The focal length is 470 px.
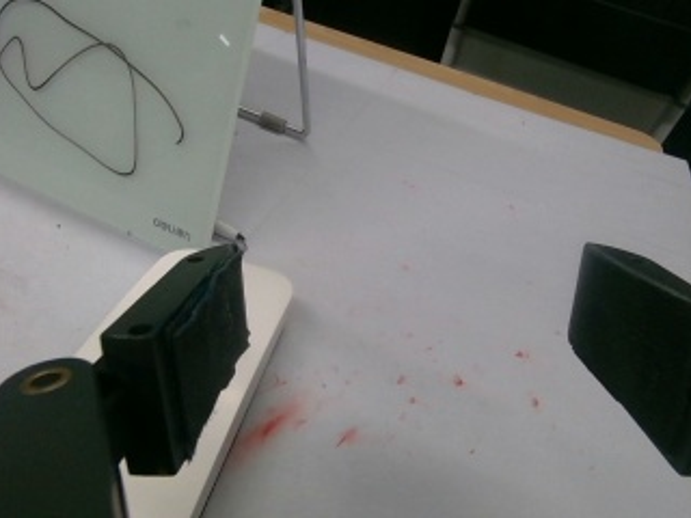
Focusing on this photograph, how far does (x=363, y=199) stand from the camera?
299 millimetres

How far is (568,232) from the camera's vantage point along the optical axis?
310 millimetres

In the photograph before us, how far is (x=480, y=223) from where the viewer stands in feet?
0.99

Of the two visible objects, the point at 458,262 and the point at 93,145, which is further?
the point at 458,262

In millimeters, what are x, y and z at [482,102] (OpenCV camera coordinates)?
(129, -147, 432)

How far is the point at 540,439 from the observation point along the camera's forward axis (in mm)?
200

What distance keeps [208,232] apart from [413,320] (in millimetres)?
111

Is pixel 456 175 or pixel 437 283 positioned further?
pixel 456 175

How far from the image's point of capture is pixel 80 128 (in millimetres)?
238

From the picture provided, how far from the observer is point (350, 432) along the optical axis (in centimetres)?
19.0

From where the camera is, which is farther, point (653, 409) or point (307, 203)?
point (307, 203)

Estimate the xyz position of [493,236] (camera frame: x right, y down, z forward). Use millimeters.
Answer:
(94, -14, 294)

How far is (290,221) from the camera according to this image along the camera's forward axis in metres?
0.28

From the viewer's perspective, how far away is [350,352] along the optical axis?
217 millimetres

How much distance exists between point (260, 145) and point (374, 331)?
16.4 centimetres

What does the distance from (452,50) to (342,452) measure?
158.0 centimetres

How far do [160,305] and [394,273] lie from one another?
0.630 feet

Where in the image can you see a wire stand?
(275, 121)
